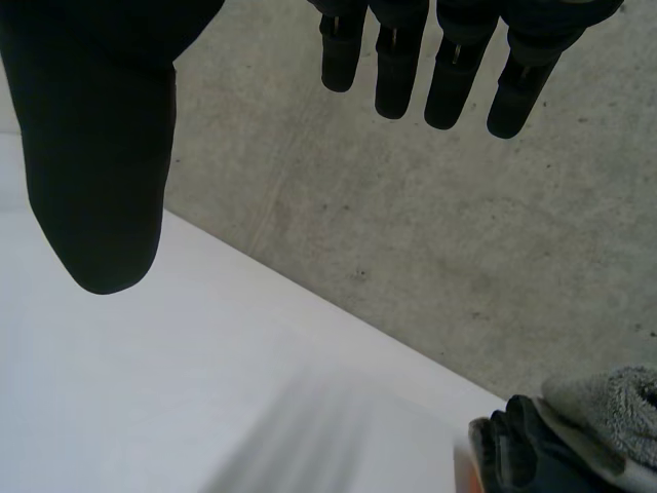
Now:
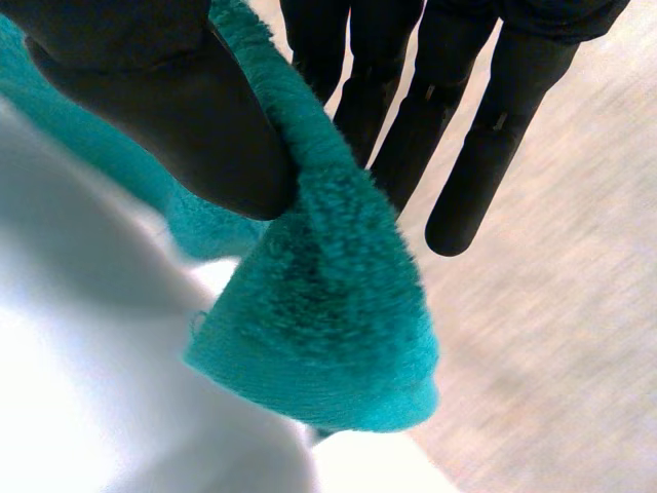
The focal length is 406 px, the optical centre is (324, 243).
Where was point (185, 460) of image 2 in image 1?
[269, 413]
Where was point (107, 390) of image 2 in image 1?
[201, 386]
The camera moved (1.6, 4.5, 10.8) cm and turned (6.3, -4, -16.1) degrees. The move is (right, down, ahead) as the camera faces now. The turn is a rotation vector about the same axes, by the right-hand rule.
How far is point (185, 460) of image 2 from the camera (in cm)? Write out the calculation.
Match in image 1: (269, 413)
Lens distortion: small
Without the rotation = (269, 413) rotated by (-6.3, 4, 16.1) degrees = (242, 446)
Disparity in x = 242 - 185 = 57 px
Pixels from centre = 242 - 324 = -82 px
Depth = (focal length × move right - pixels from centre × move ahead) / disparity = (406 × 1.6 - (-82) × 10.8) / 57 = (649.6 - (-885.6)) / 57 = 1535.2 / 57 = 26.9 cm
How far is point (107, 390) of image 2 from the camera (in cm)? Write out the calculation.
Match in image 1: (201, 386)
Lens distortion: small
Without the rotation = (201, 386) rotated by (-6.3, 4, 16.1) degrees = (185, 397)
Disparity in x = 185 - 107 = 78 px
Pixels from centre = 185 - 324 = -139 px
Depth = (focal length × move right - pixels from centre × move ahead) / disparity = (406 × 1.6 - (-139) × 10.8) / 78 = (649.6 - (-1501.2)) / 78 = 2150.8 / 78 = 27.6 cm
